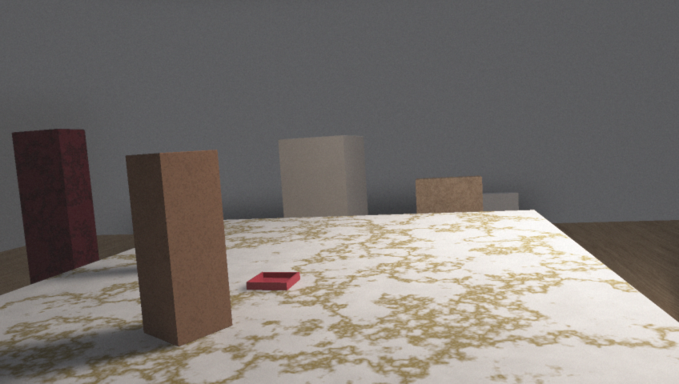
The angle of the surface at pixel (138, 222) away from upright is 0°.
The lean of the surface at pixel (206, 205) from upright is 0°.
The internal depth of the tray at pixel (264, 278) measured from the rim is 0.010 m.
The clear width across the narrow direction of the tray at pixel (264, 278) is 0.060 m.
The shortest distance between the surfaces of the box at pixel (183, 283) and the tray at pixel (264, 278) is 0.125 m.
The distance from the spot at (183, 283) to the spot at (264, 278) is 0.287 m.
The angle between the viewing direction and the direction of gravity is 85°.
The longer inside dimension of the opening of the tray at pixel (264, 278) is 0.067 m.
